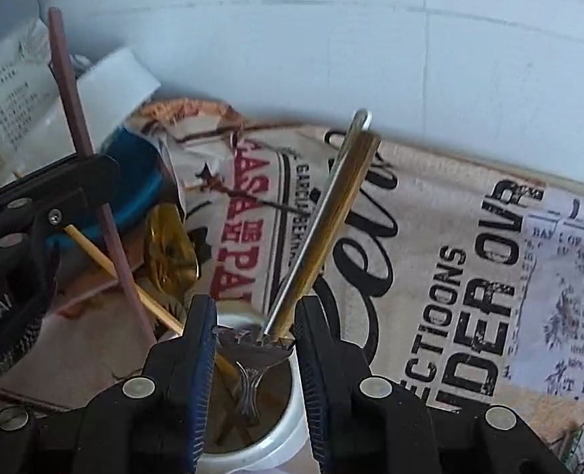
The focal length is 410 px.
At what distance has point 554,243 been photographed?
318 mm

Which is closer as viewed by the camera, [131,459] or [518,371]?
[131,459]

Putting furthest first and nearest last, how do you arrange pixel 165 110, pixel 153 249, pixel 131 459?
pixel 165 110 > pixel 153 249 > pixel 131 459

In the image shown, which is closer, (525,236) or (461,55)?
(461,55)

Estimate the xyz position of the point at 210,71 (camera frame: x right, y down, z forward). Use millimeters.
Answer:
(-76, -158, 368)

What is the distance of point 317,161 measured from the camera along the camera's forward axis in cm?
38.9

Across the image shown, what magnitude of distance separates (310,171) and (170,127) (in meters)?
0.139

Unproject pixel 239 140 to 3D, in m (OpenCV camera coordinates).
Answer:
(-0.047, -0.087, 0.366)

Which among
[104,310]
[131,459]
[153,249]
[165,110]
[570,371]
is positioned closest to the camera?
[131,459]

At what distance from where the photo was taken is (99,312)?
0.349 m

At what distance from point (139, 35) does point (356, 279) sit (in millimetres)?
309

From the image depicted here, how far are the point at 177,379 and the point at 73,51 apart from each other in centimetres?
46.9

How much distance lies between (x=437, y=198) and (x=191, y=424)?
33.0cm

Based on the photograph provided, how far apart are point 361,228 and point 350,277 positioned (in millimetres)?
49

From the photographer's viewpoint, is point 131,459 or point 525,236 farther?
point 525,236

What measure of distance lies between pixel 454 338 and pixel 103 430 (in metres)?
0.279

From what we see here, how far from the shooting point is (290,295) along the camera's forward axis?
7.71 inches

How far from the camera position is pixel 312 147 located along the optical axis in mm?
361

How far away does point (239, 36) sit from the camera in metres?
0.322

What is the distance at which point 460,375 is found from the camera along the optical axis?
0.275 m

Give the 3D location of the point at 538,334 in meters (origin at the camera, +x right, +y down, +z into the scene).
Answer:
(0.194, 0.078, 0.278)

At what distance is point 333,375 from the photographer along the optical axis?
3.43 inches

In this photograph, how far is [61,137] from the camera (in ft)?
0.842
